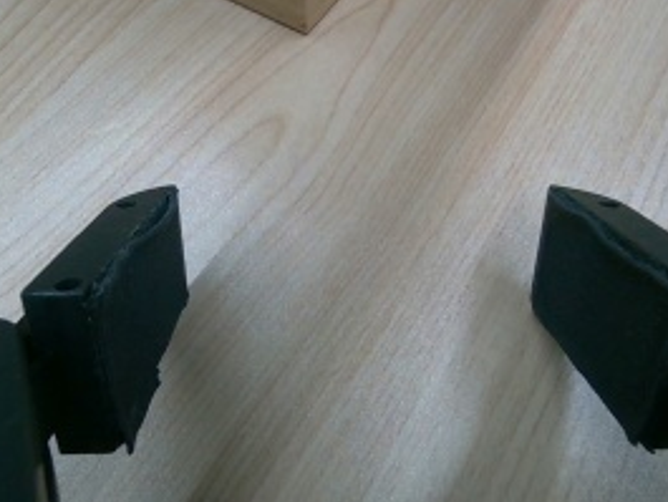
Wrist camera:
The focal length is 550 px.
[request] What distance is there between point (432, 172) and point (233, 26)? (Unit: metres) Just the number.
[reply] 0.062
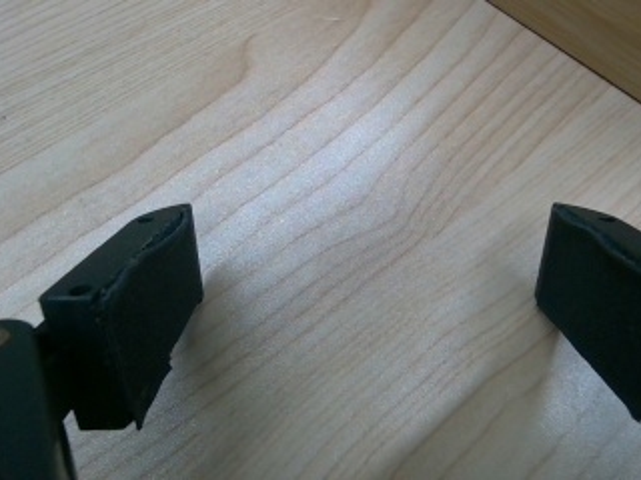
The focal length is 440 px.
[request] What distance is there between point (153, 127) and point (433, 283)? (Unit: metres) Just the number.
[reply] 0.086
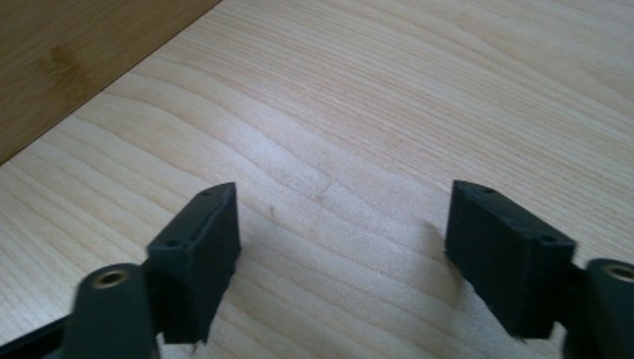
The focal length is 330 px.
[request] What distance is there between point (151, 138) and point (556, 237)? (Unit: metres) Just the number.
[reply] 0.131
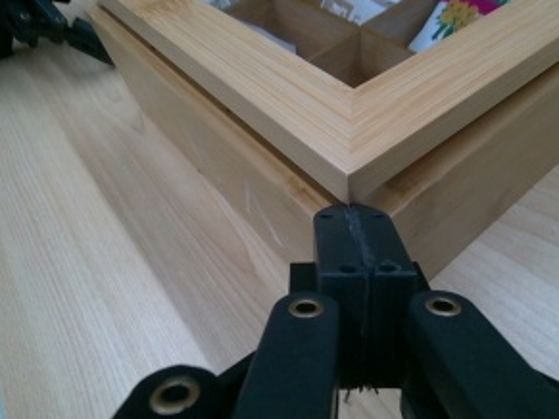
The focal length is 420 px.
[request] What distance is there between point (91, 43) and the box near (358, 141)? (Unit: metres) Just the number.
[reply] 0.307
